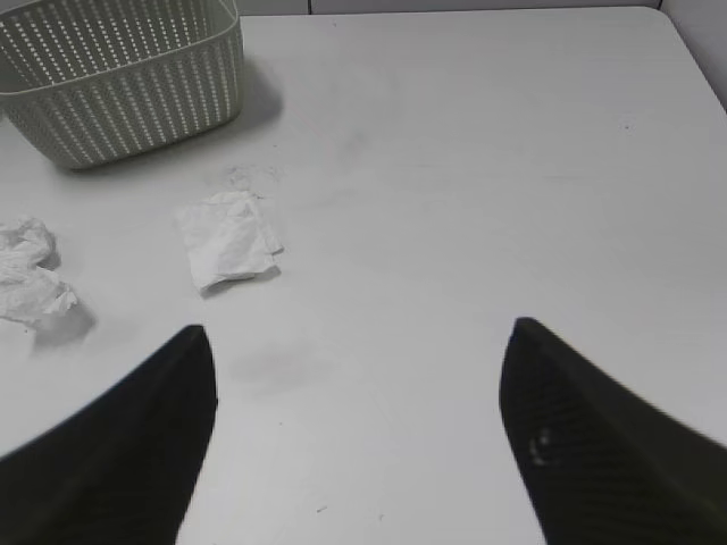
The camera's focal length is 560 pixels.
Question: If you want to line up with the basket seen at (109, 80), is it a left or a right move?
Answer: left

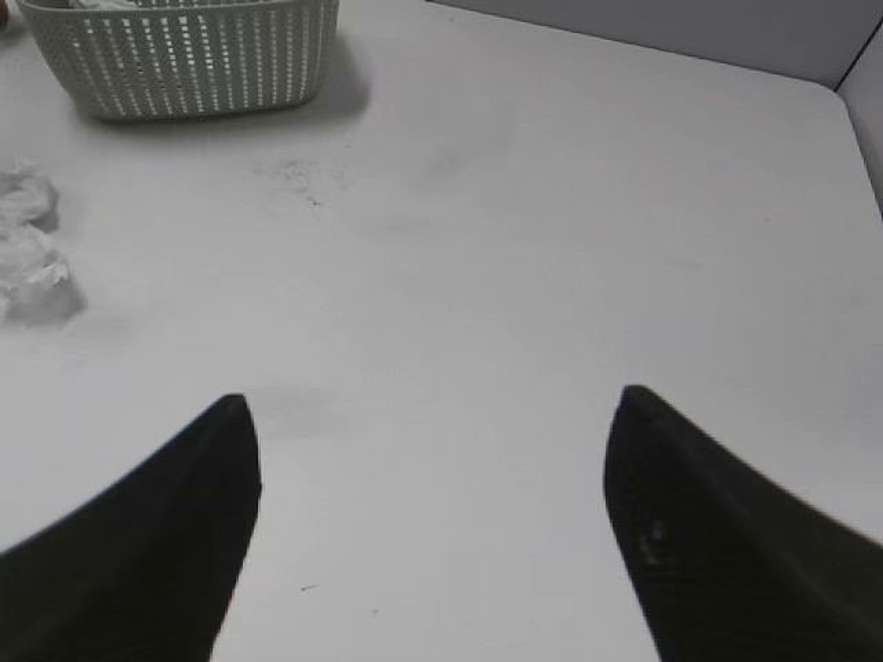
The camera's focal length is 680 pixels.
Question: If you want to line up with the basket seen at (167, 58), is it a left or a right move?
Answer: left

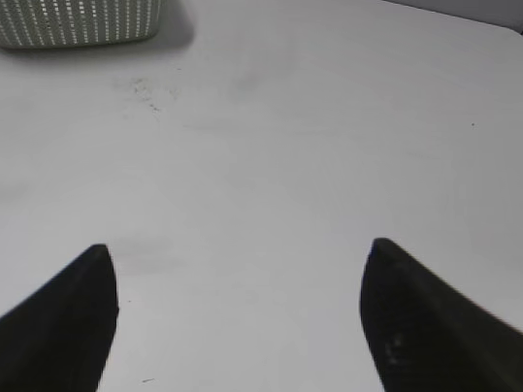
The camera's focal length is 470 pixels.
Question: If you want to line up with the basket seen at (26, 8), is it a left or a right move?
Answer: left

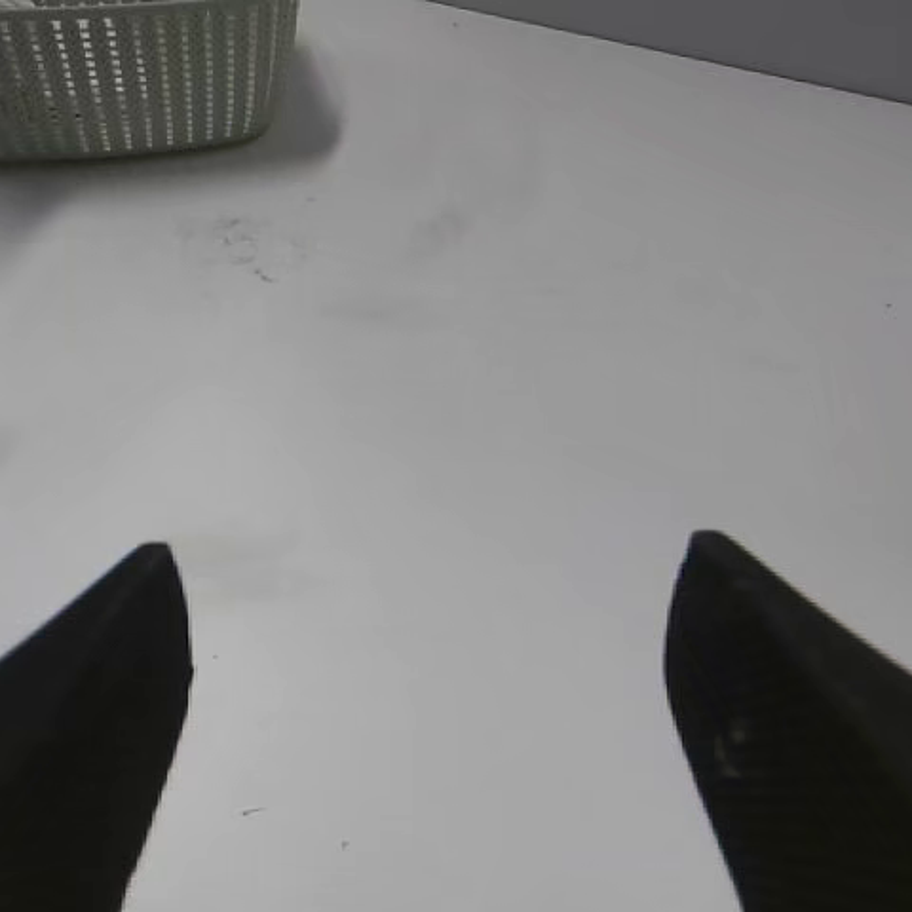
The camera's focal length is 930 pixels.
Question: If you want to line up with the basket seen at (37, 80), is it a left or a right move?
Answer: left

